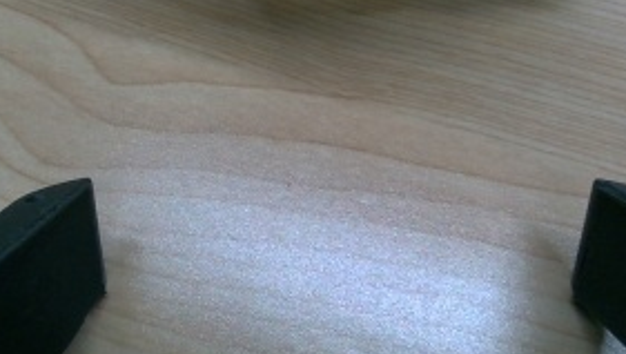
Q: Camera-to-point (152, 185) range (millimeters)? Digits only.
A: 106
Q: So which is further, point (620, 239) or point (235, 230)?
A: point (235, 230)
Q: For this photo, is point (297, 246) or point (83, 214) closer to the camera?
A: point (83, 214)
